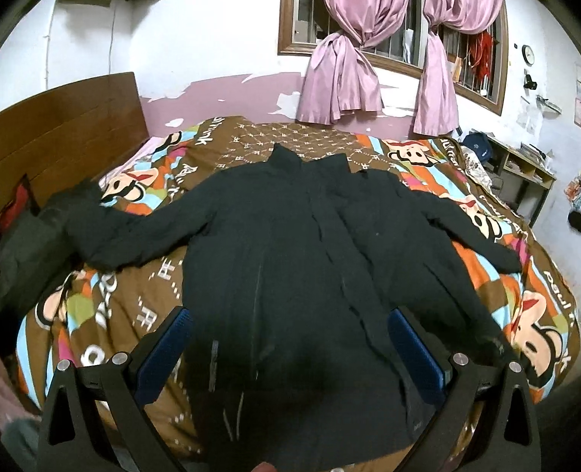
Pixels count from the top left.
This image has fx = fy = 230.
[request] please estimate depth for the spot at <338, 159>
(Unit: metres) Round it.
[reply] 0.61 metres.
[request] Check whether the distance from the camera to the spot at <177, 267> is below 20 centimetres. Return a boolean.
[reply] False
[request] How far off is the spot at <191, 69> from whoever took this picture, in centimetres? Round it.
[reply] 101 centimetres.
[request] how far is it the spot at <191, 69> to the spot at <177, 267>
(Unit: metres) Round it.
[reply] 1.30 metres.
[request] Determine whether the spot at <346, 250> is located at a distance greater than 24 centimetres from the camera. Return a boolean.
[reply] True
